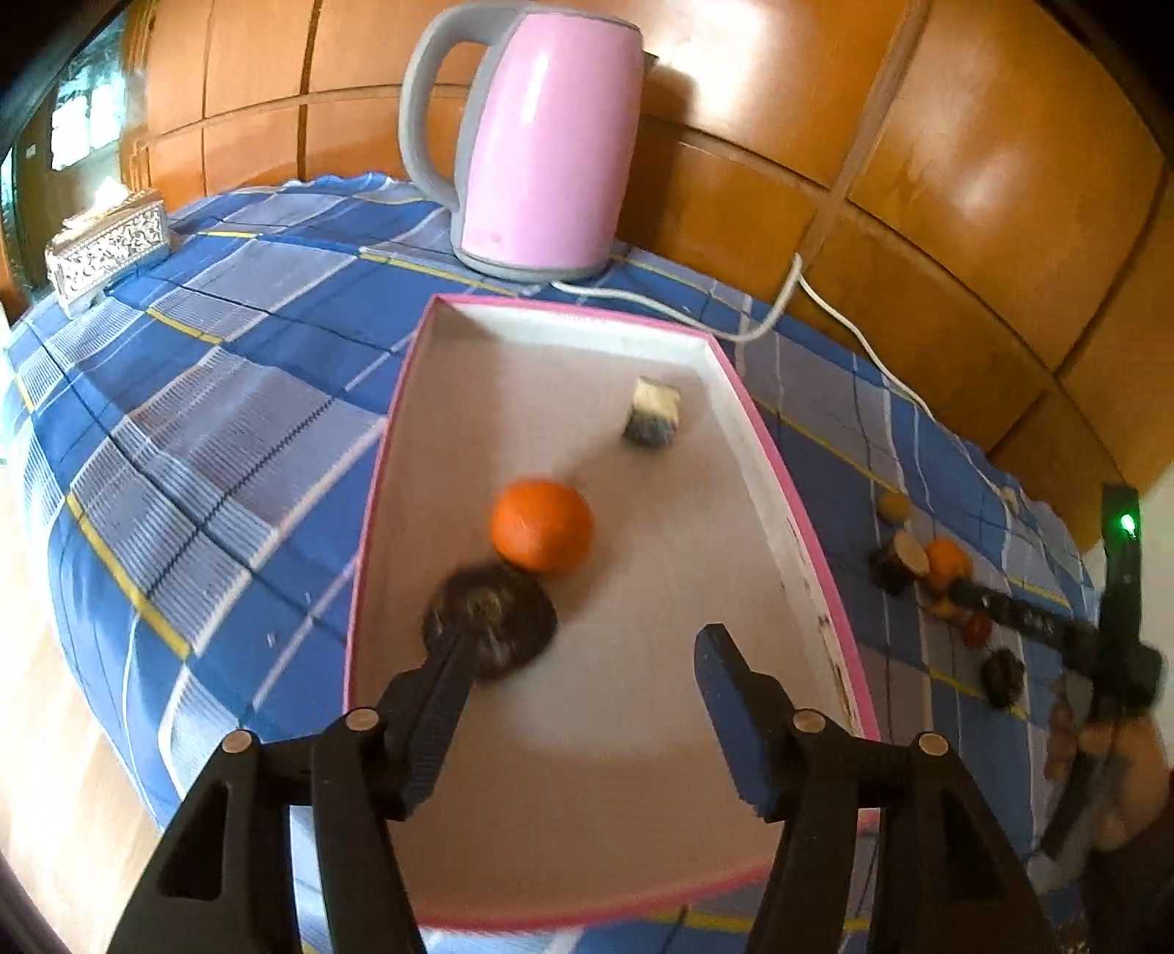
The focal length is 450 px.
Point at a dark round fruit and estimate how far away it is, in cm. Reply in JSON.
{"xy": [490, 620], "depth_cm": 13.9}
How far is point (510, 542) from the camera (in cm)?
15.4
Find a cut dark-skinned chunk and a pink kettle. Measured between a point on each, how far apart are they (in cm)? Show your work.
Cut dark-skinned chunk: pixel (651, 411), depth ≈ 21.6 cm
Pink kettle: pixel (544, 139), depth ≈ 23.8 cm
Difference across the image ≈ 22.3 cm
Depth difference = 23.8 - 21.6 = 2.2 cm
Straight-line distance = √(difference across the image² + depth difference²) = √(22.3² + 2.2²) = 22.4 cm
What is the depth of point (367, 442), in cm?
20.1
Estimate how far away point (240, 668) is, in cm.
12.3
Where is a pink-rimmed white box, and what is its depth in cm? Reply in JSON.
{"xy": [764, 440], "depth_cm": 22.7}
